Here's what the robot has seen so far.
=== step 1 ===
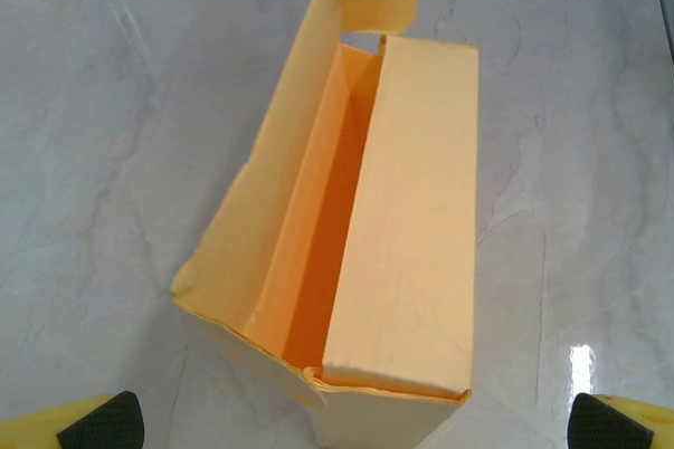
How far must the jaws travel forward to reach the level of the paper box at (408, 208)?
~0.062 m
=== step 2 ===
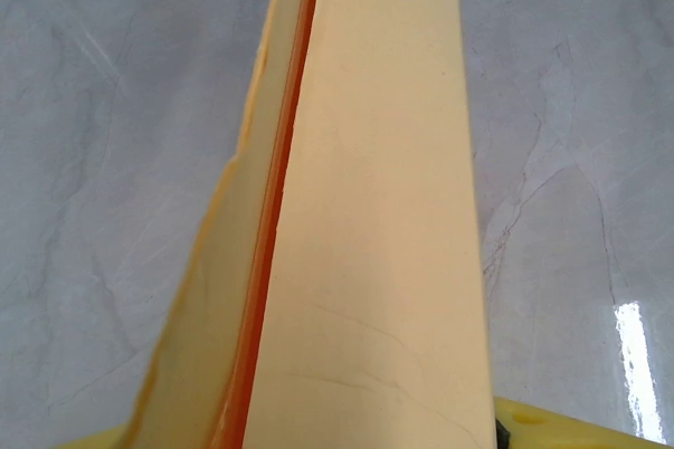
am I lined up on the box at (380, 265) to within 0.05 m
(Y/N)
Y
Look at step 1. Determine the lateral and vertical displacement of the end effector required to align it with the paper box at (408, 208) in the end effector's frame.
0.017 m right, 0.025 m up
